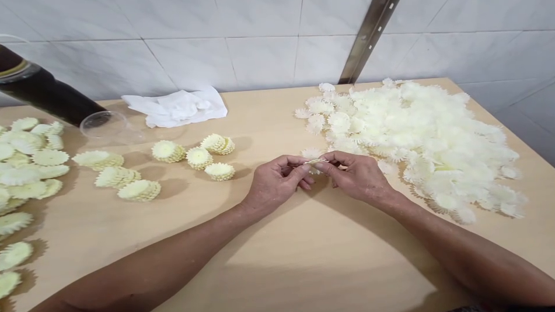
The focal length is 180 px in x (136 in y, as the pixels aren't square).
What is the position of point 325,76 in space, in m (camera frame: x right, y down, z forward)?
(0.133, -0.290, 0.489)

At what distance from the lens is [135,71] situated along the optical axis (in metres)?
0.412

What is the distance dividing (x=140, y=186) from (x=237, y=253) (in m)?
0.203

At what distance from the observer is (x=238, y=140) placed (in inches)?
15.54

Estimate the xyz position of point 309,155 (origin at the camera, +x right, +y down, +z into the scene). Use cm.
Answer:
(6.7, -0.3, 37.4)

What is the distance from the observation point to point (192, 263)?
0.246 metres

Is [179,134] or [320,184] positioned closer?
[320,184]

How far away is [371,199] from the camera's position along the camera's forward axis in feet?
0.838

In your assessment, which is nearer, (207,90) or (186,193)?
(186,193)

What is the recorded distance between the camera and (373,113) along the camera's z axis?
1.206ft

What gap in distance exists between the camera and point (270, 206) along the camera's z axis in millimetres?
268

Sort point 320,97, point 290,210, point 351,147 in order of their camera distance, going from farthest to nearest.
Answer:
point 320,97, point 351,147, point 290,210

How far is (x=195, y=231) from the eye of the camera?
0.257m

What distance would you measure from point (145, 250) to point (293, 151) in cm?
29.8

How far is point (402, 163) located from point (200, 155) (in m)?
0.391

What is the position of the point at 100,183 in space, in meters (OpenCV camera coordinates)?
(-0.277, 0.055, 0.309)

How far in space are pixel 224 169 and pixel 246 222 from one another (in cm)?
12.3

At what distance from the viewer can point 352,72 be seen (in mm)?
478

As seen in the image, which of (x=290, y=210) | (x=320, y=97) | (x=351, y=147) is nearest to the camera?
(x=290, y=210)

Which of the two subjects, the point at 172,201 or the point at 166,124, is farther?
the point at 166,124

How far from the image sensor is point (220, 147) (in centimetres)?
35.1

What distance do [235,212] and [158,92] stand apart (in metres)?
0.446

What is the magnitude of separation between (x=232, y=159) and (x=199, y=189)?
3.62 inches
